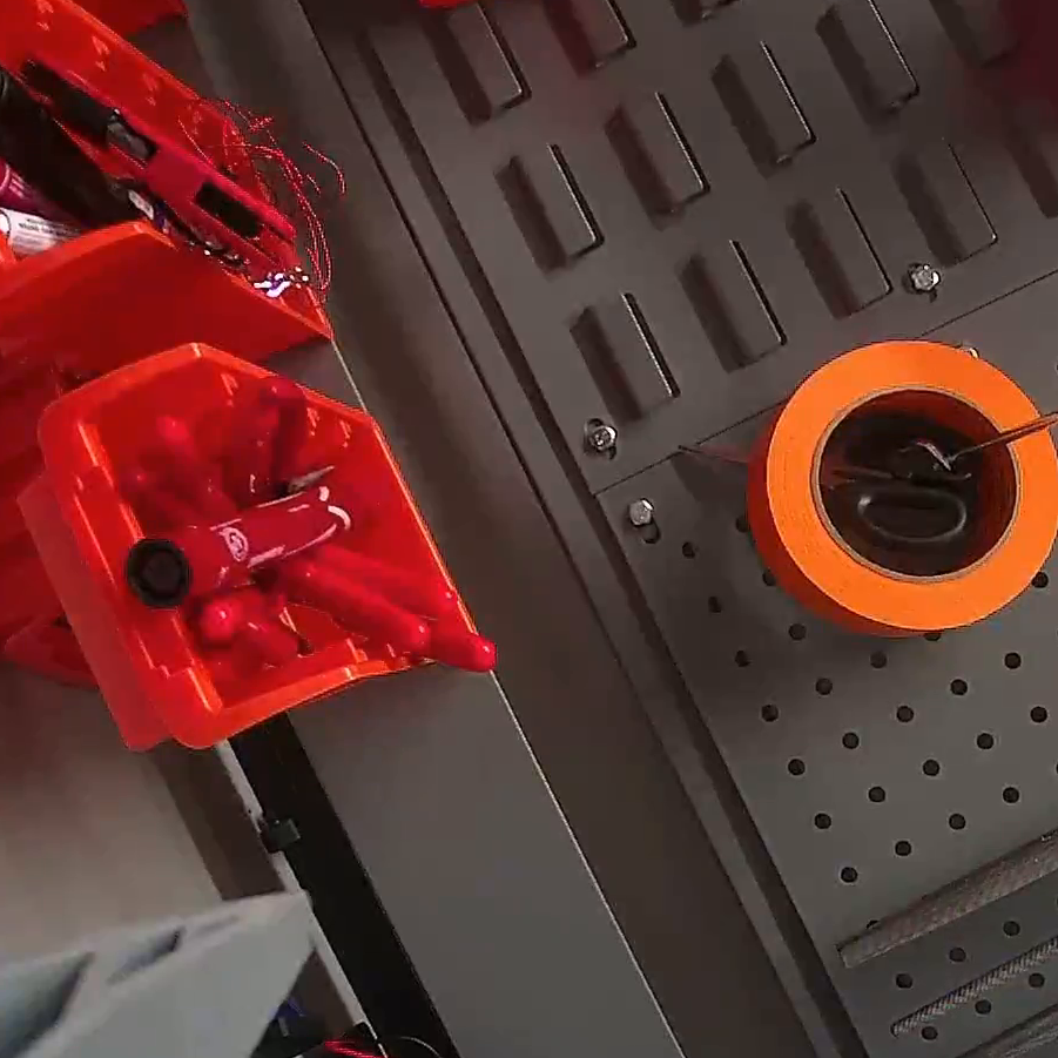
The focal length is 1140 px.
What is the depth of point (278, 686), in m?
0.304
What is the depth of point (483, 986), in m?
0.448
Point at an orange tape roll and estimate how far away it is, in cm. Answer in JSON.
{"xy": [891, 545], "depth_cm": 44.0}
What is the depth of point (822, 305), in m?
0.482
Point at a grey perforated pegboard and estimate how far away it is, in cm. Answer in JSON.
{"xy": [808, 75], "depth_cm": 48.1}
